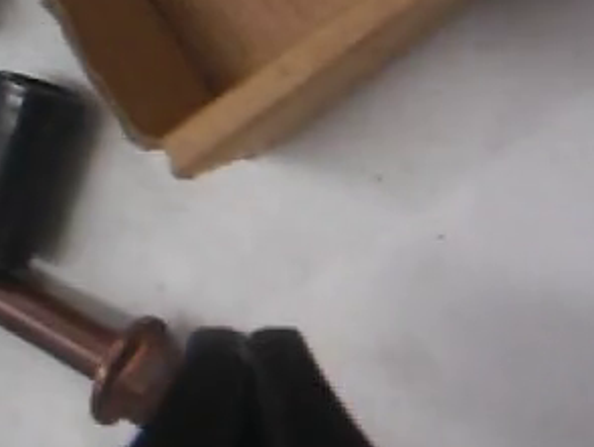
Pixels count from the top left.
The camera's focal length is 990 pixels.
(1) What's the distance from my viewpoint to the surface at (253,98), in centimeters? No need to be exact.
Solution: The camera is 14 centimeters from the surface at (253,98).
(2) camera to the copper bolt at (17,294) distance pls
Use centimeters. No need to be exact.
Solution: About 19 centimeters from the camera.
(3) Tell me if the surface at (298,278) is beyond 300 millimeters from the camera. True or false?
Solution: False.
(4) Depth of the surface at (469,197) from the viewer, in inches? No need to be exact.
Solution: It's roughly 7 inches from the lens.
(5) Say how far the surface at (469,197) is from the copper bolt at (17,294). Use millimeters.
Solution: Close to 86 millimeters.
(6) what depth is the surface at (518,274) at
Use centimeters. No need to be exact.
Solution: 17 centimeters.
